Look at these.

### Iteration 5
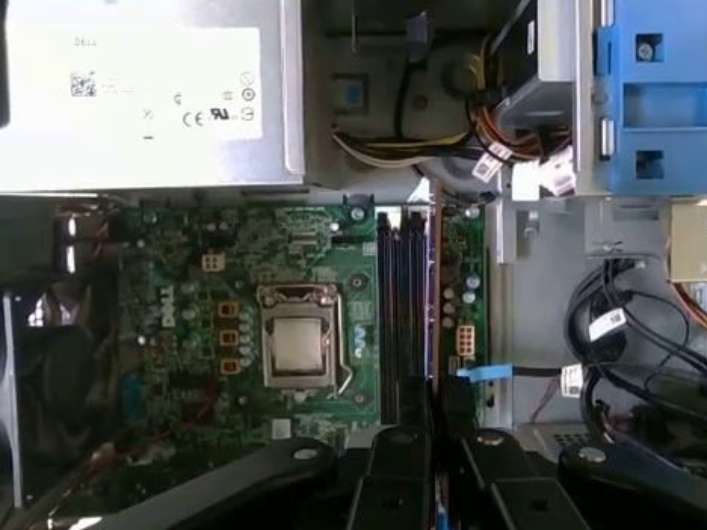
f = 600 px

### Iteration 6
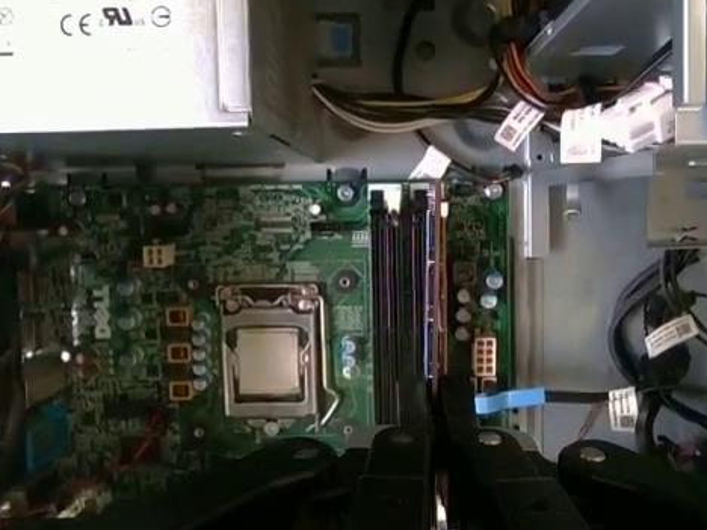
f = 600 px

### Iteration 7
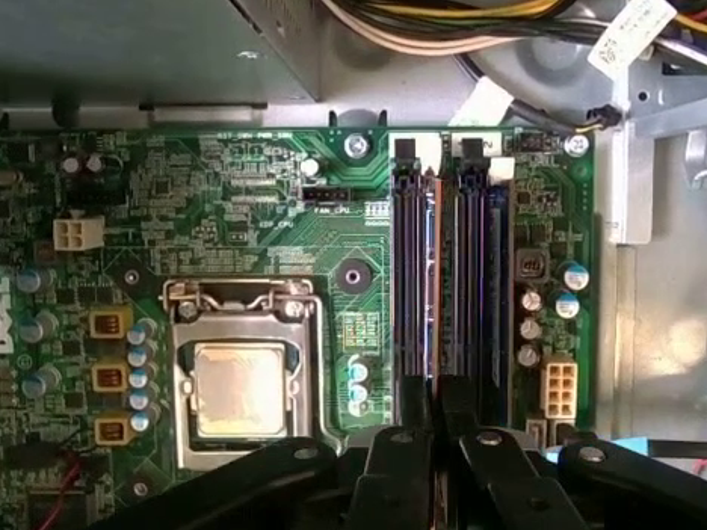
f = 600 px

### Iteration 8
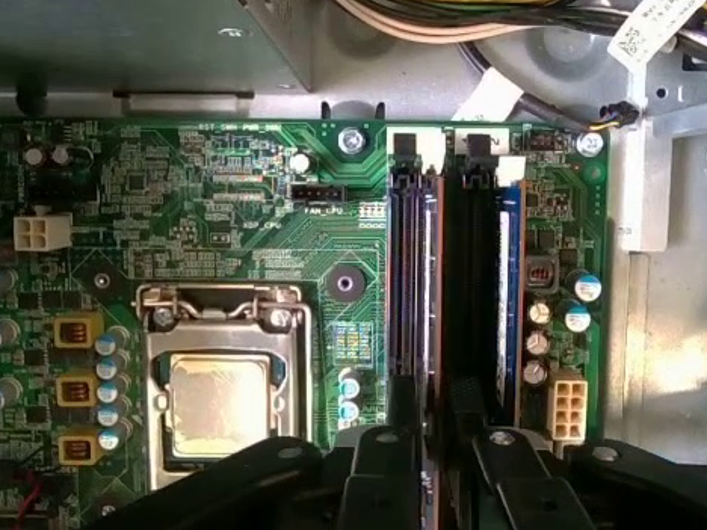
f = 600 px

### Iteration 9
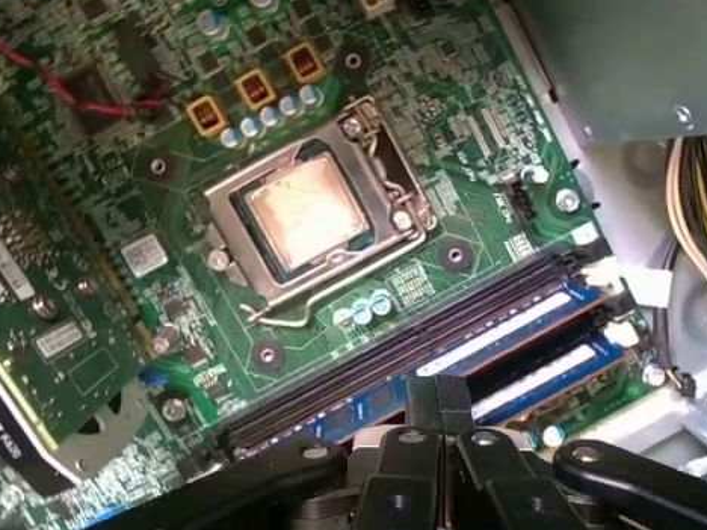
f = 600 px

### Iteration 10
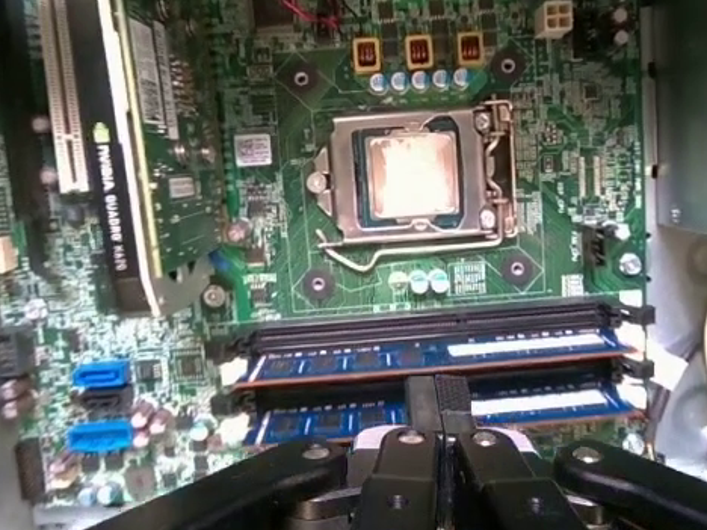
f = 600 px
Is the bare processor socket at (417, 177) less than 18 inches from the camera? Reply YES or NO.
YES
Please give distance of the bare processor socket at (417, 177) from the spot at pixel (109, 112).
Approx. 4.2 inches
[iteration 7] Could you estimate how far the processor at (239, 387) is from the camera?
Approx. 8.0 inches
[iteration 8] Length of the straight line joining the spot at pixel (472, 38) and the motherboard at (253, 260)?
Approx. 3.7 inches
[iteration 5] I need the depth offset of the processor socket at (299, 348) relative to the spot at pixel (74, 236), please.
Approx. 2.4 inches
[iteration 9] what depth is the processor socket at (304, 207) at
Approx. 7.9 inches
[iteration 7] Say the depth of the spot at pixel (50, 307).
Approx. 8.2 inches
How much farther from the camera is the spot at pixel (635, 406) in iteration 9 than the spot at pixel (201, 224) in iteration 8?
1.5 inches
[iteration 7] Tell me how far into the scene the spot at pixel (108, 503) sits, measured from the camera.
Approx. 8.6 inches
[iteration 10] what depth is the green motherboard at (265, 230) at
Approx. 8.8 inches
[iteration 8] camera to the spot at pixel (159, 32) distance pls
Approx. 4.5 inches
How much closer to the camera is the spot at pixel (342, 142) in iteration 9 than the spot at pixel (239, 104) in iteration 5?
1.3 inches
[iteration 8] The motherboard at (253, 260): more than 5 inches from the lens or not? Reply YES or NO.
YES
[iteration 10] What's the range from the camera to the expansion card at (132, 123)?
Approx. 5.8 inches
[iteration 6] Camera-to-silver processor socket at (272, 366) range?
Approx. 11.7 inches
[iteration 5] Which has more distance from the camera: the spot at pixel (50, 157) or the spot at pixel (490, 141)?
The spot at pixel (490, 141)
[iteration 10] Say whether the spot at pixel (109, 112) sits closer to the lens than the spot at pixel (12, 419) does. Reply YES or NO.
YES
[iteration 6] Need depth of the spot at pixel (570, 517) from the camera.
Approx. 3.4 inches
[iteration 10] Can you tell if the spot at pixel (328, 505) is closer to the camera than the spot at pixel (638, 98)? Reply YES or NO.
YES
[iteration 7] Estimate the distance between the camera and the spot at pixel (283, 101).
Approx. 7.8 inches
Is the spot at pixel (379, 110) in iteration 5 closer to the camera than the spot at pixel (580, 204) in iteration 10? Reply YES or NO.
NO
